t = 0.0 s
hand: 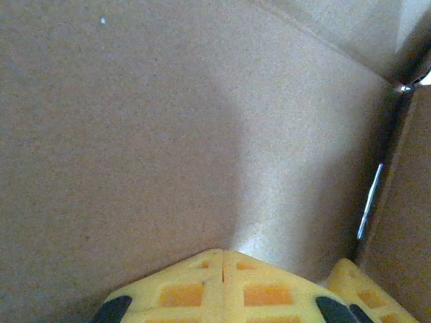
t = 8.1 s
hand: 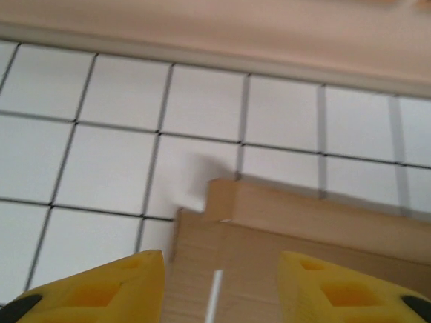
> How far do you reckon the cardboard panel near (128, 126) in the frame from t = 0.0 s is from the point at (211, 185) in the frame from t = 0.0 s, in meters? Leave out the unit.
0.03
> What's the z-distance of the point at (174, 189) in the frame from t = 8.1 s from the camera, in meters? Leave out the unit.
0.33
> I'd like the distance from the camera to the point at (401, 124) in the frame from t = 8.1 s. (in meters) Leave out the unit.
0.38
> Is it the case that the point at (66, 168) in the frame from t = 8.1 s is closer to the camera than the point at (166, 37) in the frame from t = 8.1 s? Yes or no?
yes
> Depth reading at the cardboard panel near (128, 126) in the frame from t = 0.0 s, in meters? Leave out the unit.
0.06
